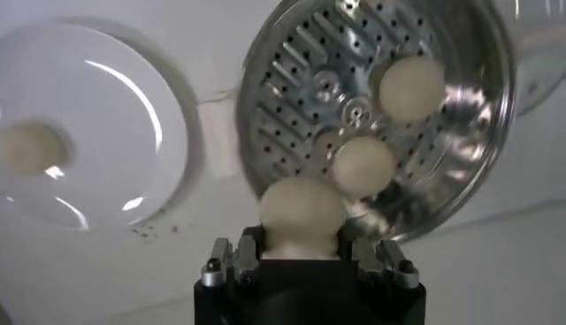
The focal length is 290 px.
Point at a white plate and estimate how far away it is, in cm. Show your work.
Location: (81, 85)
Opposite edges: (94, 30), (94, 227)
Size in the image = 227 - 30 = 197 px
Actual size ~ 32.1 cm
Depth = focal length * actual size / size in the image = 290 * 32.1 / 197 = 47.3 cm
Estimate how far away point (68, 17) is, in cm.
40.5
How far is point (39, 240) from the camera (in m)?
0.500
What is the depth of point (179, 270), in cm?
55.5
